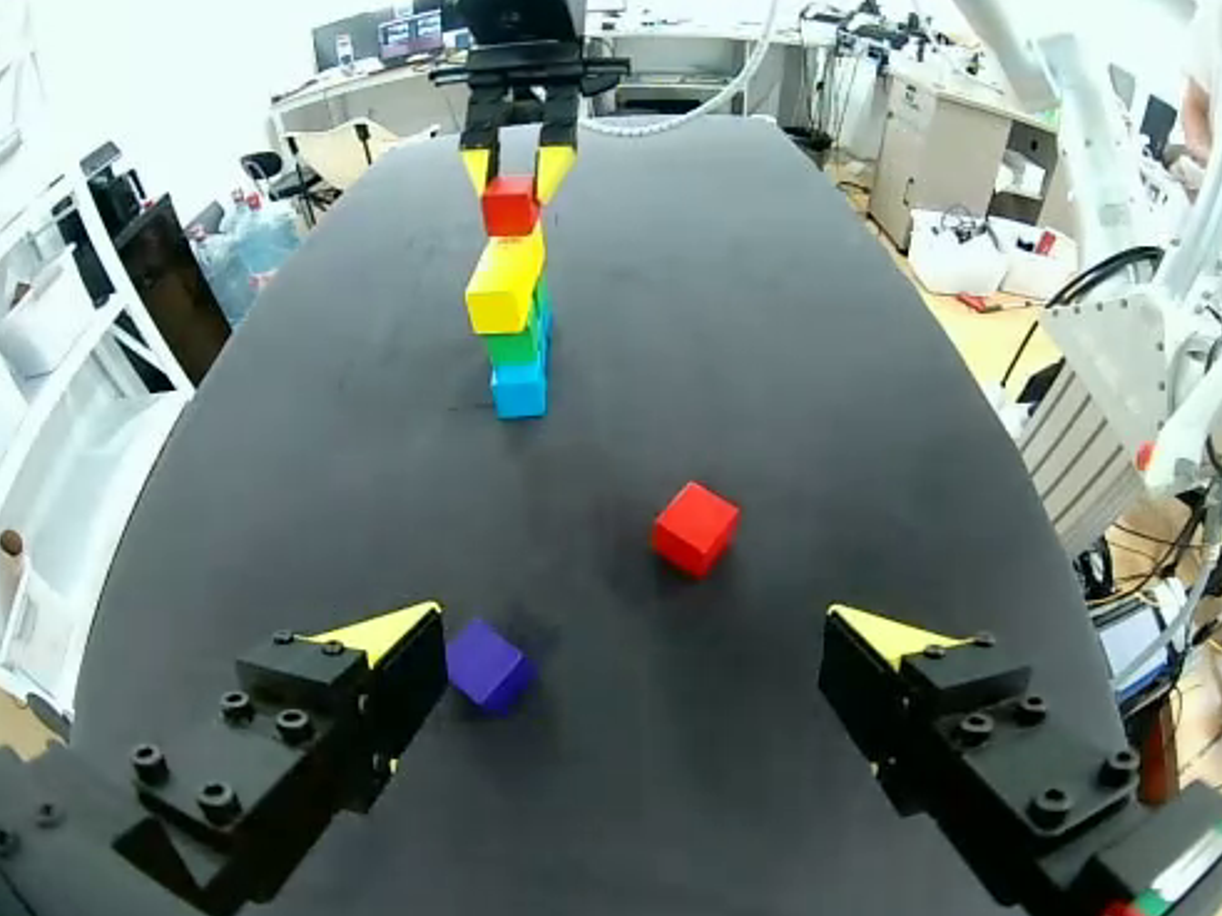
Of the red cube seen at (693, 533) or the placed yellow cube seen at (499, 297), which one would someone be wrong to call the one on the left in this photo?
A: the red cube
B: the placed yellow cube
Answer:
A
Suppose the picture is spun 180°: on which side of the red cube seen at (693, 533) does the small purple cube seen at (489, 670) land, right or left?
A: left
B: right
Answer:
B
